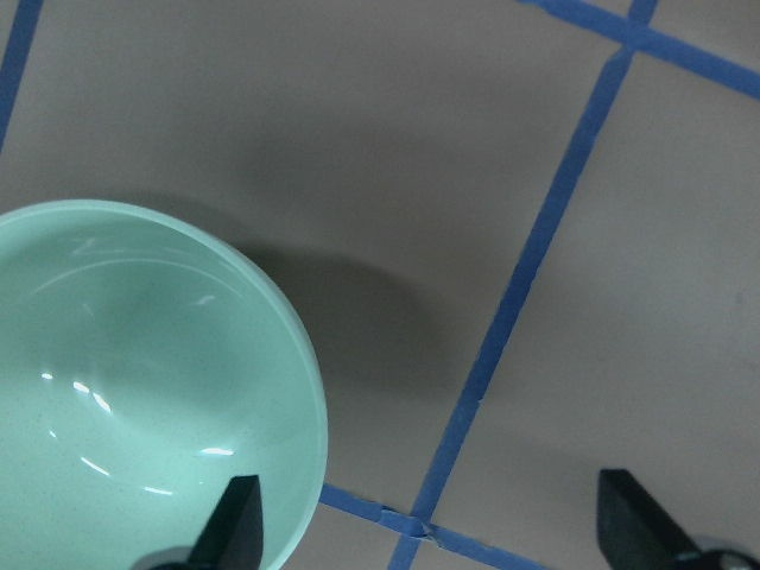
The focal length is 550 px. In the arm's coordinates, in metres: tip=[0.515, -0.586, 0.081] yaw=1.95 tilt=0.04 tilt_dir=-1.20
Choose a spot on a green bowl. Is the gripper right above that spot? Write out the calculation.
Green bowl: at (159, 373)
Going straight down, the gripper lands at: (421, 395)
Error right in the picture ≈ -0.113 m
Error up in the picture ≈ 0.015 m
Picture right, in the arm's axes = (cos(yaw), sin(yaw)) = (cos(1.95), sin(1.95)) = (-0.370, 0.929)
Picture up, in the arm's axes = (-sin(yaw), cos(yaw)) = (-0.929, -0.370)
Move = error right × picture right + error up × picture up = -0.113 × (-0.370, 0.929) + 0.015 × (-0.929, -0.370) = (0.028, -0.111) m
New position = tip + move = (0.515, -0.586) + (0.028, -0.111) = (0.543, -0.697) m
Distance to move = √(0.028² + (-0.111)²) = 0.114 m
Lined up (within 0.02 m)? 0.114 ≥ 0.02, so no
